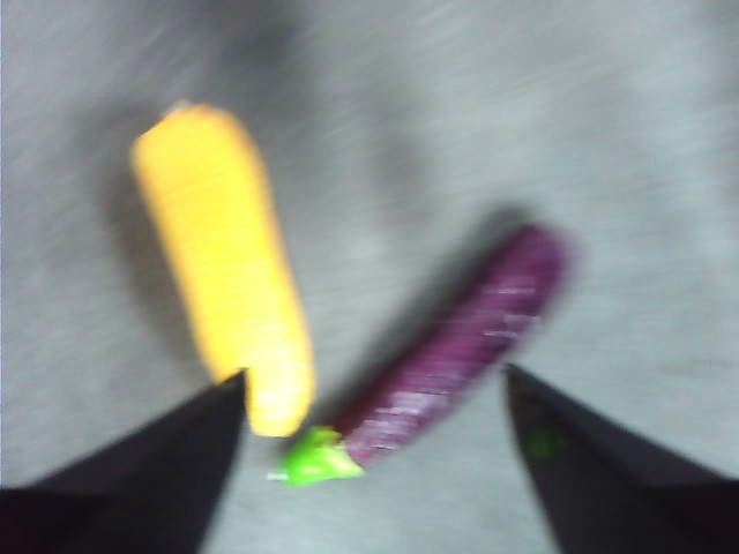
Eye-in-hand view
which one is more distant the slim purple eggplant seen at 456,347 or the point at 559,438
the slim purple eggplant seen at 456,347

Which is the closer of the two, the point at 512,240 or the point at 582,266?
the point at 512,240

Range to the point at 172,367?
9.3 inches

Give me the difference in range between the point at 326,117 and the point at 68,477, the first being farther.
7.2 inches

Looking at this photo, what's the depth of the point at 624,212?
12.0 inches

